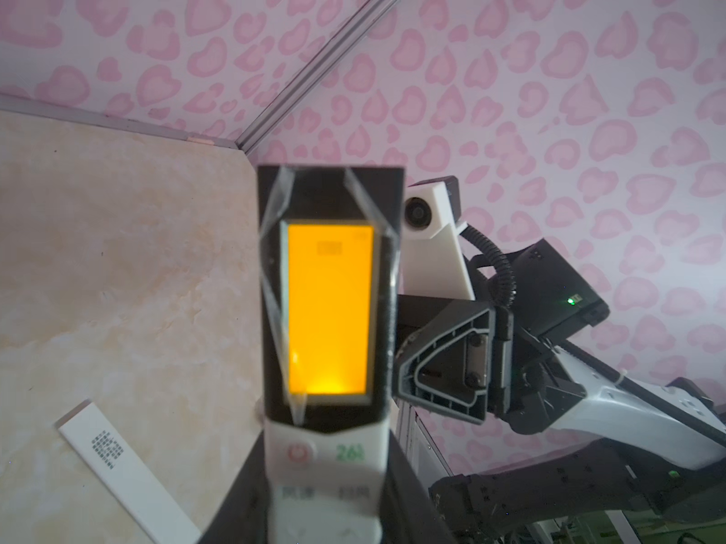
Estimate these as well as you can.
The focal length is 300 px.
How far is pixel (x=505, y=390) from where the picture was taken? Tell me briefly.
It's roughly 206 millimeters from the lens.
How far into the scene is pixel (x=588, y=373), counting from the camera? Tell me briefly.
I'd say 293 millimeters.
From where this photo was taken, how far away is pixel (x=524, y=281)? Tell me briefly.
The depth is 253 millimeters.
Work out which of pixel (x=321, y=509) and pixel (x=130, y=169) is closer to the camera. Tell me briefly.
pixel (x=321, y=509)
What's the depth of pixel (x=462, y=100) in this frame? Tell me briefly.
The camera is 658 millimeters from pixel (x=462, y=100).
How far back from the lens is pixel (x=601, y=470)? Tell me briefly.
It's about 434 millimeters away.
What's the as-the-crow-flies distance from pixel (x=505, y=390) to pixel (x=462, y=100)? Tell me briefly.
About 613 millimeters, straight-line.
